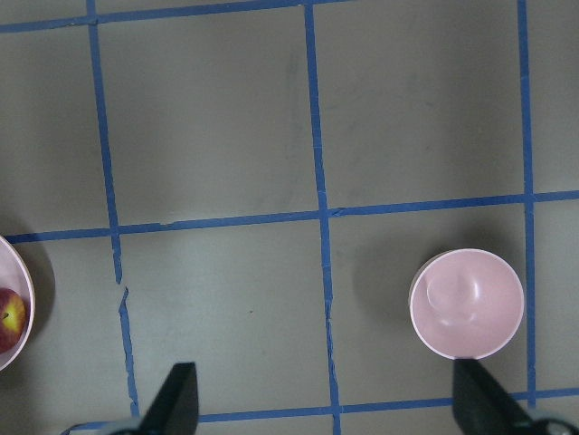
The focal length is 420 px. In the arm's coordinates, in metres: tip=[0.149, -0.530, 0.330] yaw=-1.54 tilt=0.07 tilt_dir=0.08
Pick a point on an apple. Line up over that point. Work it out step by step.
Apple: pixel (13, 310)
Spot straight below the gripper: (305, 259)
Gap right in the image ≈ -0.327 m
Gap up in the image ≈ -0.048 m
Image right, in the arm's axes = (cos(yaw), sin(yaw)) = (cos(-1.54), sin(-1.54)) = (0.031, -1.000)
Image up, in the arm's axes = (-sin(yaw), cos(yaw)) = (1.000, 0.031)
Move = gap right × image right + gap up × image up = -0.327 × (0.031, -1.000) + (-0.048) × (1.000, 0.031) = (-0.058, 0.326) m
Target = tip + move = (0.149, -0.530) + (-0.058, 0.326) = (0.091, -0.204) m
Length of the move = √((-0.058)² + 0.326²) = 0.331 m
Lined up before the move (within 0.02 m)? 0.331 ≥ 0.02, so no
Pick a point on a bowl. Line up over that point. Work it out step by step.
Bowl: pixel (467, 296)
Spot straight below the gripper: (305, 259)
Gap right in the image ≈ 0.188 m
Gap up in the image ≈ -0.047 m
Image right, in the arm's axes = (cos(yaw), sin(yaw)) = (cos(-1.54), sin(-1.54)) = (0.031, -1.000)
Image up, in the arm's axes = (-sin(yaw), cos(yaw)) = (1.000, 0.031)
Move = gap right × image right + gap up × image up = 0.188 × (0.031, -1.000) + (-0.047) × (1.000, 0.031) = (-0.041, -0.189) m
Target = tip + move = (0.149, -0.530) + (-0.041, -0.189) = (0.108, -0.719) m
Length of the move = √((-0.041)² + (-0.189)²) = 0.193 m
Lined up before the move (within 0.02 m)? 0.193 ≥ 0.02, so no
